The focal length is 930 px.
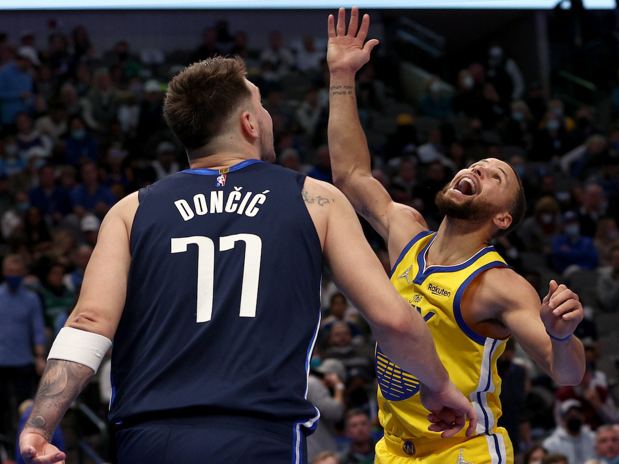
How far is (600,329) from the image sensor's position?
44.1 feet

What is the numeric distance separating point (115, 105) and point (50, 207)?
154 inches

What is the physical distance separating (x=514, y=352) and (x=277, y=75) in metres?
9.99

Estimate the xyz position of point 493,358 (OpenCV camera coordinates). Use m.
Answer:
(0.83, 0.57, 4.20)

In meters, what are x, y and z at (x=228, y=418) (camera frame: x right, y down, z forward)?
(-0.24, 0.55, 2.71)

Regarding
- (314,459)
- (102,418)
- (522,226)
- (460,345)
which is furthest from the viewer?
(522,226)

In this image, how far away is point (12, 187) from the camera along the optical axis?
13.8 meters

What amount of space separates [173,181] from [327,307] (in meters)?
9.31

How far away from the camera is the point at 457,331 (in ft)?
13.6

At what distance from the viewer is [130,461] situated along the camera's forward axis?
2.78 metres

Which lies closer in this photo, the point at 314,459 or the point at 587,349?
the point at 314,459

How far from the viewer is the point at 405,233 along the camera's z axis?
4649 millimetres

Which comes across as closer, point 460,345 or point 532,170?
point 460,345

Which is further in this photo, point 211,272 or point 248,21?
point 248,21

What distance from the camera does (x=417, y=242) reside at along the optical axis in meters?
4.53

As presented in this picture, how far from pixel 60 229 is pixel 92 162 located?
1629 millimetres

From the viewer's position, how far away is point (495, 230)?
4418 millimetres

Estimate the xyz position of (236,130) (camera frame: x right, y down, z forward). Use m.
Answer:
(-0.24, -0.34, 3.11)

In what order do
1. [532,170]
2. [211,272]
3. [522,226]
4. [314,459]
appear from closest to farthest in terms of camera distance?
[211,272], [314,459], [522,226], [532,170]

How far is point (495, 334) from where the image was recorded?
13.8 ft

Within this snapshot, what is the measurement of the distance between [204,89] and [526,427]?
8.52 metres

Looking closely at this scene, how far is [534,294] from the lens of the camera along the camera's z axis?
4029 mm

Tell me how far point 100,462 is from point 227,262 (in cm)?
738
